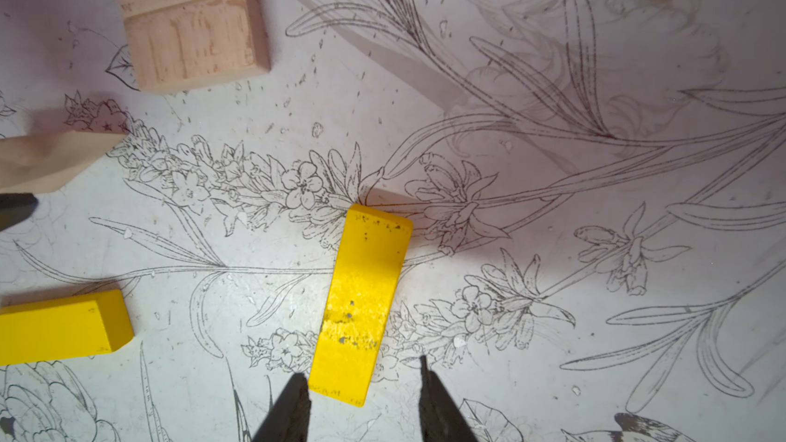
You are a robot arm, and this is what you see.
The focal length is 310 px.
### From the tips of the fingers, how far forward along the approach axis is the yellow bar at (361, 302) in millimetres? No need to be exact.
51 mm ahead.

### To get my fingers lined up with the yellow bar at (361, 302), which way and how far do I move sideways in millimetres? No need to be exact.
Looks like 2 mm left.

